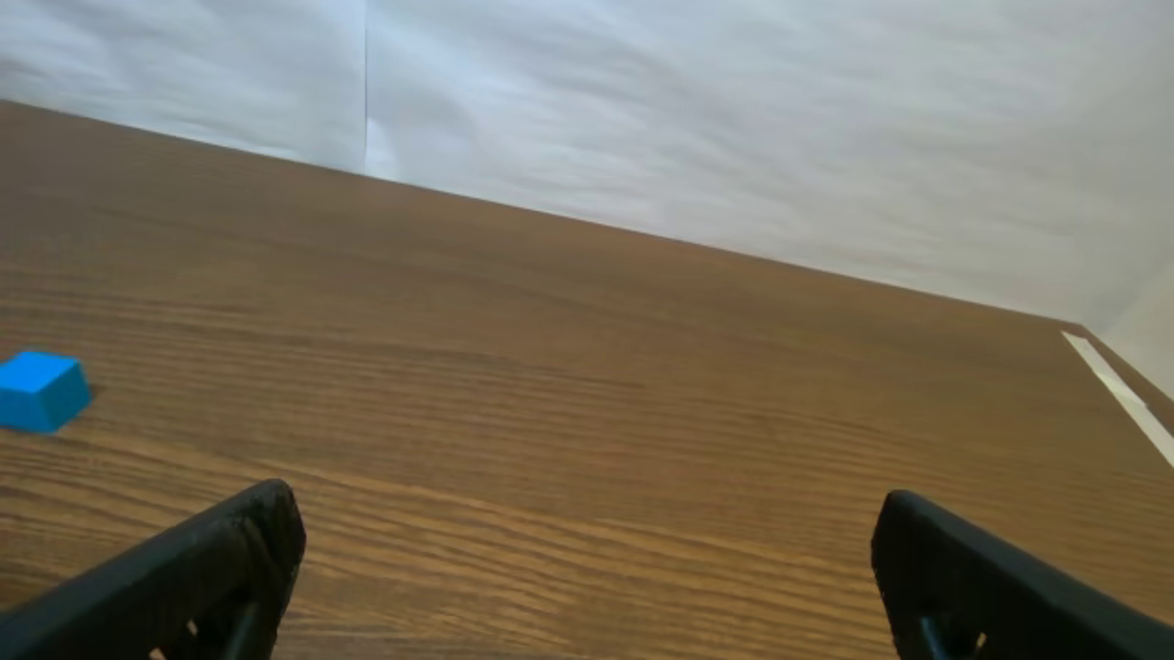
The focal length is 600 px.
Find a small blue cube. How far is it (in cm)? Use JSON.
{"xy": [43, 378], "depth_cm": 28.2}
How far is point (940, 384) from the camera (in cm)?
49.9
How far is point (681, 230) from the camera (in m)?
0.630
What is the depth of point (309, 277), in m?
0.442
